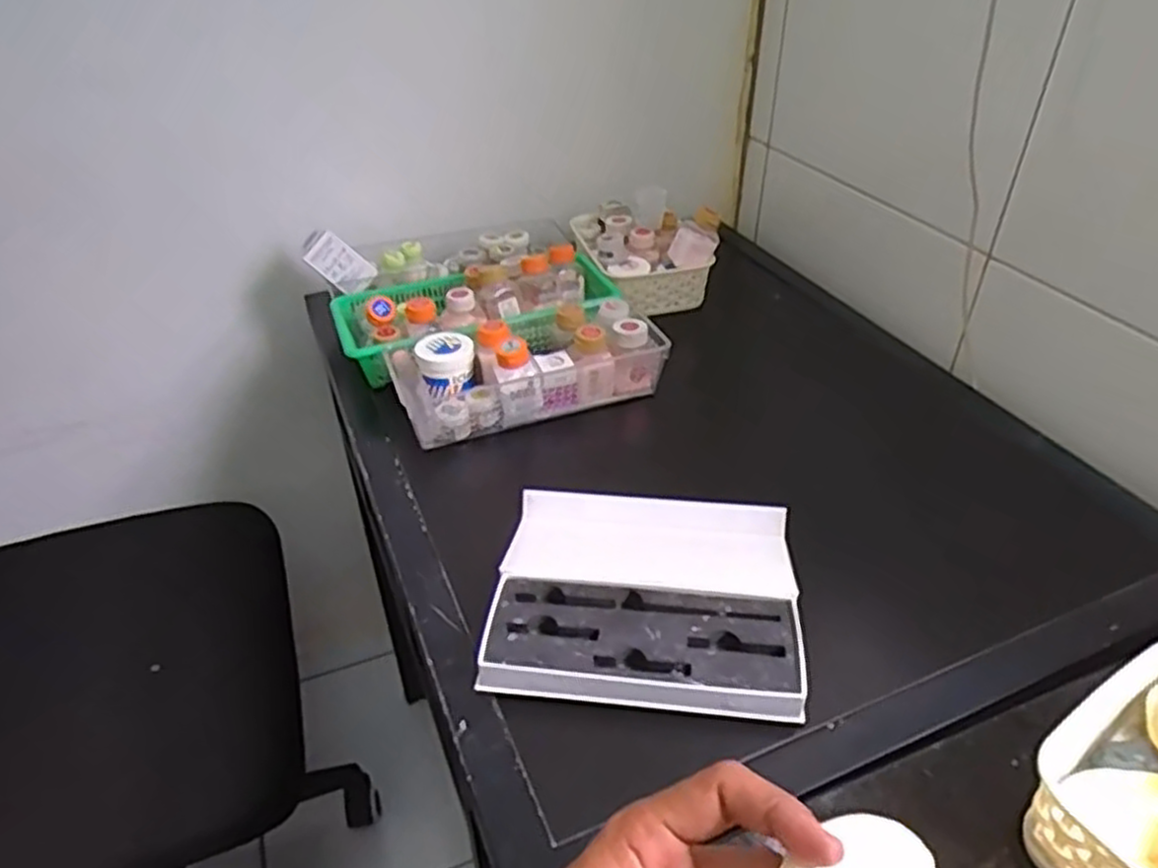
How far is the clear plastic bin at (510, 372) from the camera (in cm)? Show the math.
Endpoints: (399, 401), (664, 334)
Physical span ≈ 27.7 cm
Apparent span = √((664 - 399)² + (401 - 334)²) = 273 px
Focal length ≈ 780 px
Distance = focal length × physical span / apparent span = 780 × 27.7 / 273 = 79.1 cm
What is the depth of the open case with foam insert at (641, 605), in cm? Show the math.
Endpoints: (485, 619), (806, 653)
Physical span ≈ 24.2 cm
Apparent span = √((806 - 485)² + (653 - 619)²) = 323 px
Distance = focal length × physical span / apparent span = 780 × 24.2 / 323 = 58.4 cm
